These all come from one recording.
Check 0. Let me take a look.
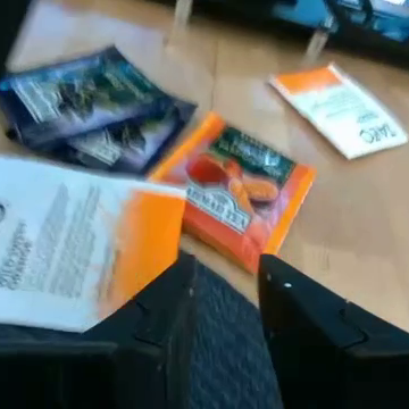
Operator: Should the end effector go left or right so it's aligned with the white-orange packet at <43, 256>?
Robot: left
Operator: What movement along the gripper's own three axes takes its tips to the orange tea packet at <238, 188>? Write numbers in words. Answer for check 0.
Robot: right: one centimetre, up: one centimetre, forward: seven centimetres
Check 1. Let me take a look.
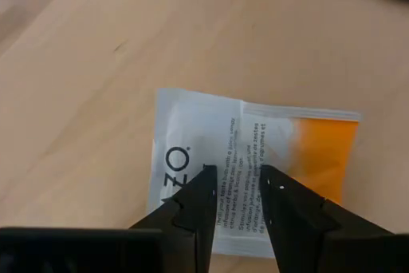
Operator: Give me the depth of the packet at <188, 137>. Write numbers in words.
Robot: eleven centimetres
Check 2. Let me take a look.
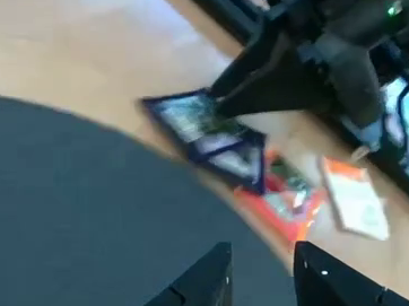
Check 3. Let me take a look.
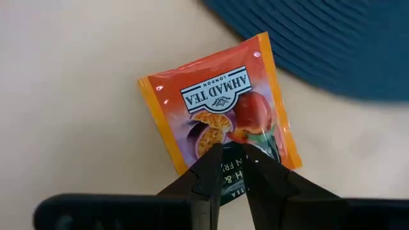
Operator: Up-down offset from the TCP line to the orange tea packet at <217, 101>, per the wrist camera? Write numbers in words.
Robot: up: three centimetres
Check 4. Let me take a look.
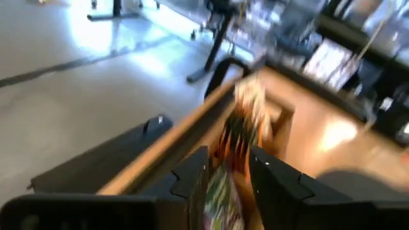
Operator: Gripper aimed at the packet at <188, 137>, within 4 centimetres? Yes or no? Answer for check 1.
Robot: yes
